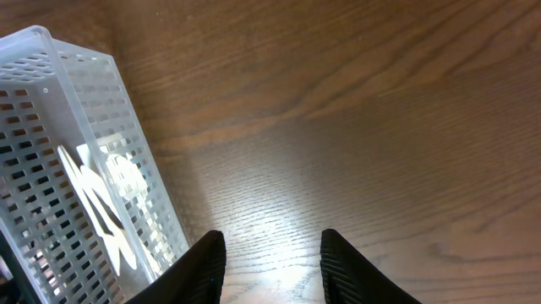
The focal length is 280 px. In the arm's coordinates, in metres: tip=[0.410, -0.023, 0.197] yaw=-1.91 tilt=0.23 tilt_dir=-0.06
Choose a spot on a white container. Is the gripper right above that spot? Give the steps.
White container: pixel (85, 114)
Spot straight below the gripper: (281, 144)
Offset right in the picture ≈ -0.153 m
Offset up in the picture ≈ 0.036 m
Picture right, in the arm's axes = (cos(yaw), sin(yaw)) = (cos(-1.91), sin(-1.91)) = (-0.333, -0.943)
Picture up, in the arm's axes = (-sin(yaw), cos(yaw)) = (0.943, -0.333)
Move = offset right · picture right + offset up · picture up = -0.153 · (-0.333, -0.943) + 0.036 · (0.943, -0.333) = (0.085, 0.132) m
New position = tip + move = (0.410, -0.023) + (0.085, 0.132) = (0.495, 0.109) m
Distance to move = √(0.085² + 0.132²) = 0.157 m
Lined up (within 0.02 m)? 0.157 ≥ 0.02, so no
